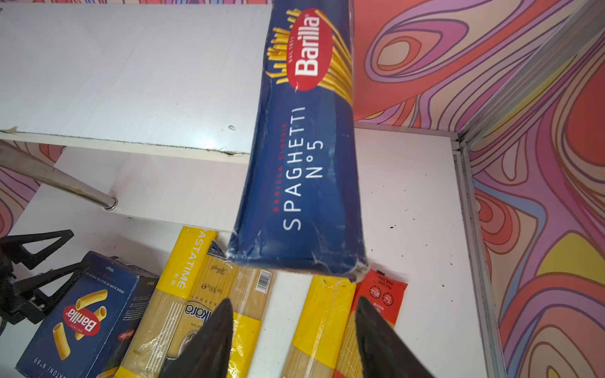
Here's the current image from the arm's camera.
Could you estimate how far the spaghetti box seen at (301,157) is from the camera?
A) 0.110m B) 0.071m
A

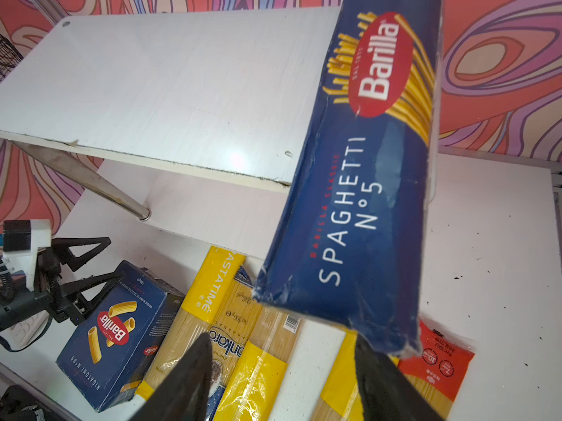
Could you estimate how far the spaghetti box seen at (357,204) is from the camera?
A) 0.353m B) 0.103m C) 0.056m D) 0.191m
B

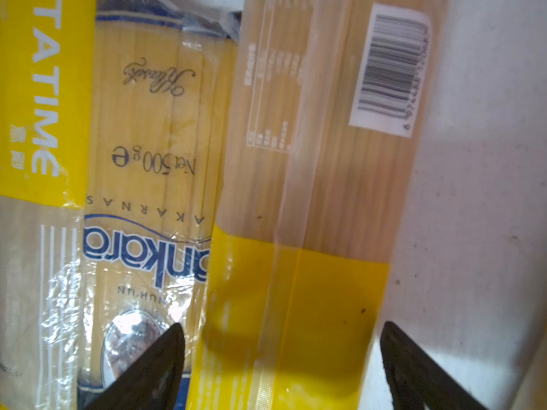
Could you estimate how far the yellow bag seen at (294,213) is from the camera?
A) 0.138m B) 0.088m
B

